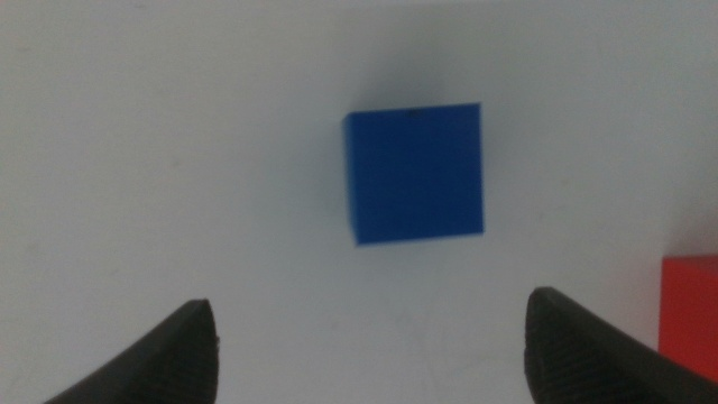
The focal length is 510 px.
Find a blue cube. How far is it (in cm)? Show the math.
Location: (414, 172)
Endpoints: (348, 179), (481, 169)
Size in pixels = √((481 - 348)² + (179 - 169)²) = 133 px
Actual size ≈ 5.1 cm
Depth = focal length · actual size / size in pixels = 510 · 5.1 / 133 = 19.6 cm
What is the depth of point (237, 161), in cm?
23.6
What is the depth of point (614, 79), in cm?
24.8
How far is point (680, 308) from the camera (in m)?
0.24
